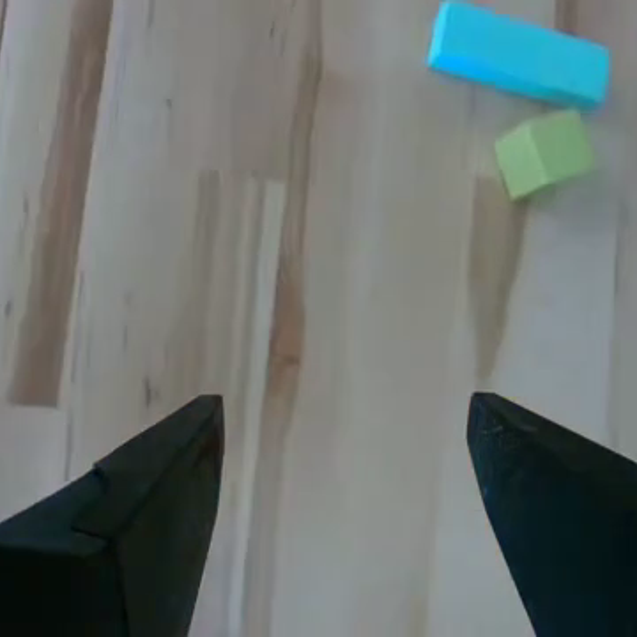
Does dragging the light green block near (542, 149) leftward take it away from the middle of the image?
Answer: no
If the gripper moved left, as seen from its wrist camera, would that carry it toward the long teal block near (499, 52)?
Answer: no
